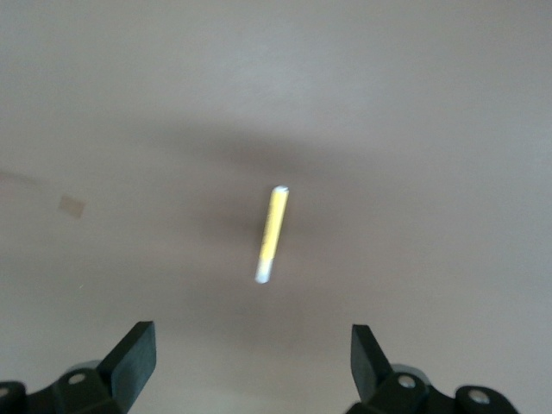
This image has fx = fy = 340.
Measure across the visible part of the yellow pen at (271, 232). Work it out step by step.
Real size ≈ 13.8 cm
Edges: (262, 283), (281, 185)
Apparent size = √((281 - 262)² + (283 - 185)²) = 100 px
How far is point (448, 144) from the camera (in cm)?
41.3
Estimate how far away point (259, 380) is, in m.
0.51
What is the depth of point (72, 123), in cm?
39.4
